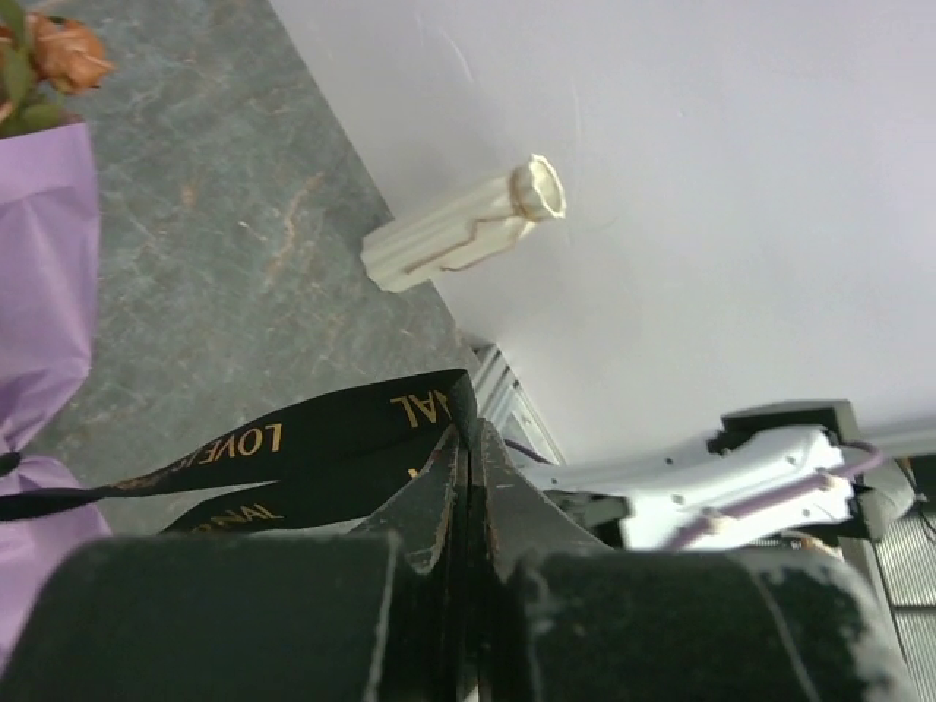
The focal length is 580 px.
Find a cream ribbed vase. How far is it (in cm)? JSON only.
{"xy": [486, 218], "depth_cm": 59.2}
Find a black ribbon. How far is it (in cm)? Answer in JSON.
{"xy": [332, 454], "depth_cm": 17.5}
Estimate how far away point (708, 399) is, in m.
0.820
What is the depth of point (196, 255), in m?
0.508
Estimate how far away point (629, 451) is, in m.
0.916
